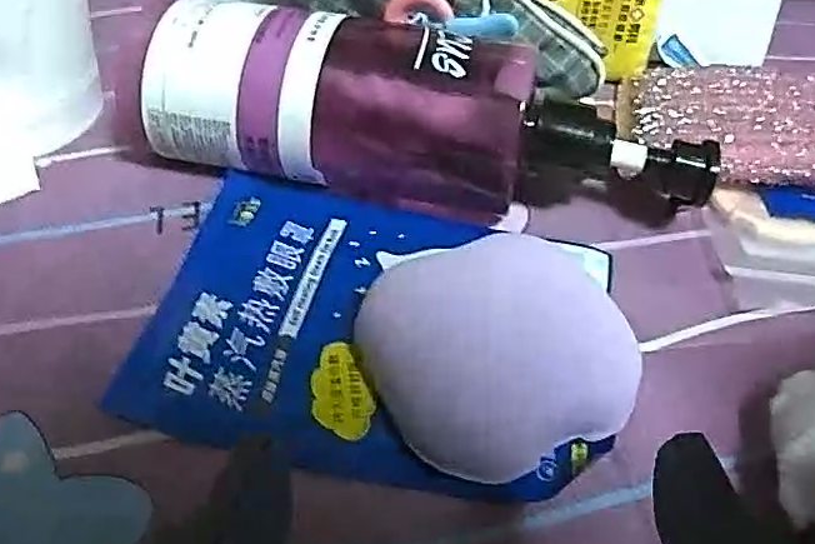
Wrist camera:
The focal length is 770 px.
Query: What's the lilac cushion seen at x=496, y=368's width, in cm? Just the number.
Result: 6.5
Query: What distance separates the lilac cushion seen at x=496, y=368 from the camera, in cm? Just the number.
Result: 17.2
